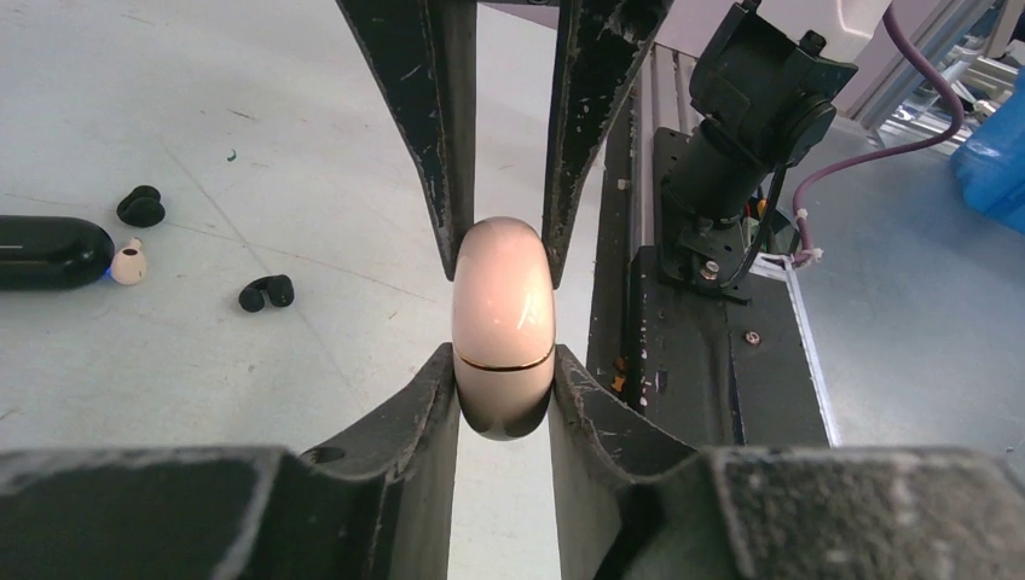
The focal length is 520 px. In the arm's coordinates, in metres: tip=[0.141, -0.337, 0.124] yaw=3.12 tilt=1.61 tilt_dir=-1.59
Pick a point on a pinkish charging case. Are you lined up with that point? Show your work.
Pinkish charging case: at (504, 308)
Where the gripper would land if lowered vertically: (507, 352)
Offset right in the image ≈ -0.010 m
Offset up in the image ≈ -0.016 m (measured in the arm's xy plane; from this camera angle, the point appears above the landing spot)
Image right, in the arm's axes = (cos(yaw), sin(yaw)) = (cos(3.12), sin(3.12)) = (-1.000, 0.022)
Image up, in the arm's axes = (-sin(yaw), cos(yaw)) = (-0.022, -1.000)
Move = offset right · image right + offset up · image up = -0.010 · (-1.000, 0.022) + (-0.016) · (-0.022, -1.000) = (0.010, 0.016) m
Goal = tip + move = (0.141, -0.337) + (0.010, 0.016) = (0.151, -0.321) m
Distance to move = √(0.010² + 0.016²) = 0.019 m
Lined up (within 0.02 m)? 0.019 < 0.02, so yes
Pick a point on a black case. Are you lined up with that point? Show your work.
Black case: at (42, 253)
Where the gripper would land if lowered vertically: (507, 352)
Offset right in the image ≈ -0.198 m
Offset up in the image ≈ 0.087 m
Image right, in the arm's axes = (cos(yaw), sin(yaw)) = (cos(3.12), sin(3.12)) = (-1.000, 0.022)
Image up, in the arm's axes = (-sin(yaw), cos(yaw)) = (-0.022, -1.000)
Move = offset right · image right + offset up · image up = -0.198 · (-1.000, 0.022) + 0.087 · (-0.022, -1.000) = (0.196, -0.091) m
Goal = tip + move = (0.141, -0.337) + (0.196, -0.091) = (0.337, -0.428) m
Distance to move = √(0.196² + (-0.091)²) = 0.216 m
Lined up (within 0.02 m)? 0.216 ≥ 0.02, so no
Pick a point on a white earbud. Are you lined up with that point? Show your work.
White earbud: at (126, 261)
Where the gripper would land if lowered vertically: (507, 352)
Offset right in the image ≈ -0.169 m
Offset up in the image ≈ 0.094 m
Image right, in the arm's axes = (cos(yaw), sin(yaw)) = (cos(3.12), sin(3.12)) = (-1.000, 0.022)
Image up, in the arm's axes = (-sin(yaw), cos(yaw)) = (-0.022, -1.000)
Move = offset right · image right + offset up · image up = -0.169 · (-1.000, 0.022) + 0.094 · (-0.022, -1.000) = (0.167, -0.098) m
Goal = tip + move = (0.141, -0.337) + (0.167, -0.098) = (0.308, -0.435) m
Distance to move = √(0.167² + (-0.098)²) = 0.194 m
Lined up (within 0.02 m)? 0.194 ≥ 0.02, so no
